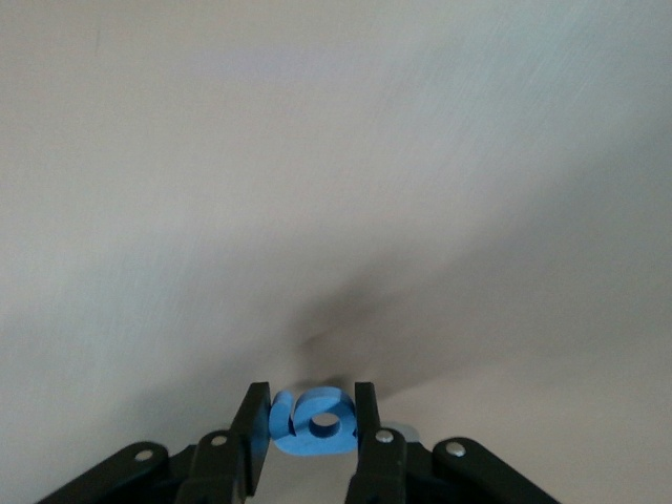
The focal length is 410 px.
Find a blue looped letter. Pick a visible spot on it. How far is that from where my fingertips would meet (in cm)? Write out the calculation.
Where the fingertips would meet: at (311, 401), depth ≈ 16.4 cm
Blue looped letter: at (299, 436), depth ≈ 14.8 cm
Forward = object depth − fingertip depth = 14.8 − 16.4 = -1.6 cm
Right of the fingertips ≈ -0.3 cm
Down from the fingertips ≈ 0.7 cm
Distance = √(forward² + right² + down²) = √((-1.6)² + (-0.3)² + 0.7²) = 1.8 cm
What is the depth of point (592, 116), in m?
0.158
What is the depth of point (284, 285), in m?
0.176
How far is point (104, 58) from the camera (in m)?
0.166
